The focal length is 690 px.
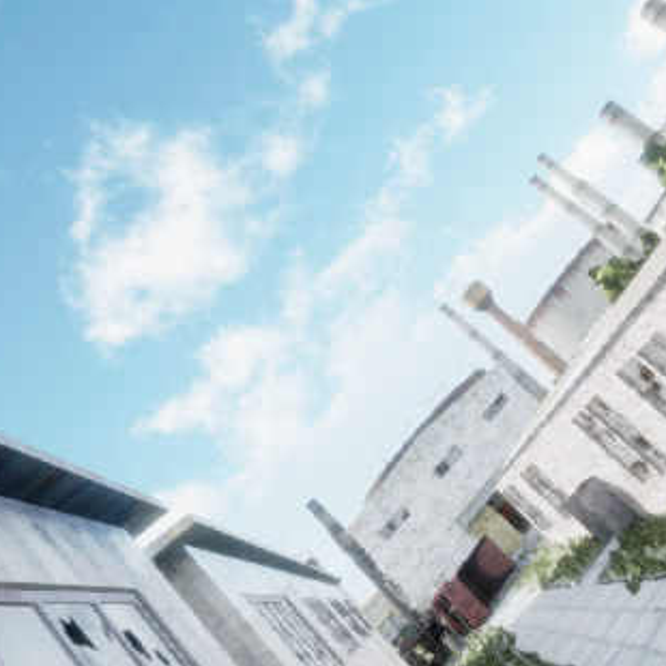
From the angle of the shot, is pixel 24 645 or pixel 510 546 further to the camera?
pixel 510 546

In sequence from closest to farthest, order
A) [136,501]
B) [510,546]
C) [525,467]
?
[136,501] → [525,467] → [510,546]

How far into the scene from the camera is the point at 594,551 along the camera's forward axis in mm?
29761

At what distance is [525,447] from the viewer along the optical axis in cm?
3102

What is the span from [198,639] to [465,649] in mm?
41044

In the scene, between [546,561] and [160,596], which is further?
[546,561]

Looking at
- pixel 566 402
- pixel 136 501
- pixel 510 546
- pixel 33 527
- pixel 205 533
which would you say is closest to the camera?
pixel 33 527

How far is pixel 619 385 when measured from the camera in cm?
1902

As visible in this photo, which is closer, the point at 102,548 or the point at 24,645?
the point at 102,548

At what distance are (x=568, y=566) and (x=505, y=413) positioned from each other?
107ft

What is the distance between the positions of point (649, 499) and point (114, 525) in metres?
20.0

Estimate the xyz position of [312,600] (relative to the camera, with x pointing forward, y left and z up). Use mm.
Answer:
(24276, 252, -8134)

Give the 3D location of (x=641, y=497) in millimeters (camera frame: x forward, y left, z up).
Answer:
(24175, -11066, -5741)

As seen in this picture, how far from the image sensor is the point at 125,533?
31.5 ft

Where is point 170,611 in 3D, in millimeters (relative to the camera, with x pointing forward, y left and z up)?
(8555, 1574, -2842)

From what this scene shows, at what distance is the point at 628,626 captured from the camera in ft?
61.5

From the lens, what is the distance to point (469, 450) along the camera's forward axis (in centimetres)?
6130

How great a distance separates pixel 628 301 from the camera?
1868 centimetres

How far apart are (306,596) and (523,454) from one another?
13377mm

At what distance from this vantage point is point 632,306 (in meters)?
15.7

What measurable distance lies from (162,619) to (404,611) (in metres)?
60.0

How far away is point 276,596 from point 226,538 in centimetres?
378

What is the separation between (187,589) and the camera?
39.3 ft
